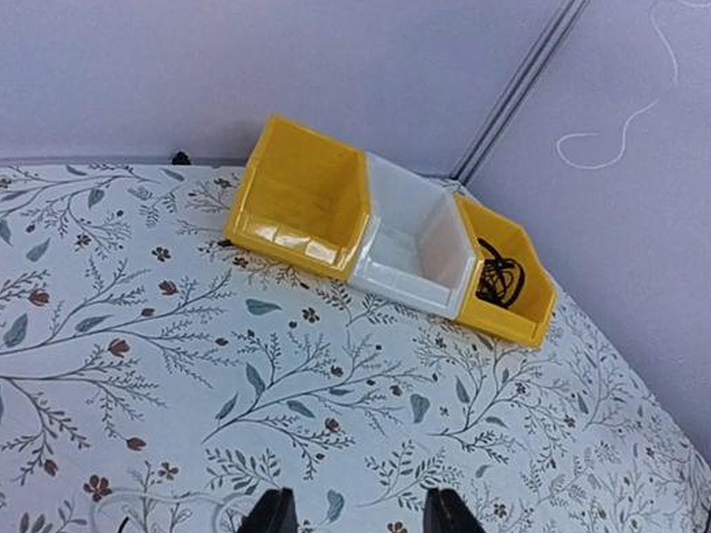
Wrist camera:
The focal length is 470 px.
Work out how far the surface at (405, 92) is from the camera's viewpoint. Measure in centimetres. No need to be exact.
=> 66 cm.
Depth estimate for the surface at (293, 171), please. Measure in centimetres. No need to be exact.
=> 54 cm.
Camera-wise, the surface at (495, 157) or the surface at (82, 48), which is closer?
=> The surface at (82, 48).
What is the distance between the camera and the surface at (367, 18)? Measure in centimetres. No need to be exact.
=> 52 cm.
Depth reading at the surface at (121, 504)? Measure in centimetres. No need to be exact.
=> 22 cm.
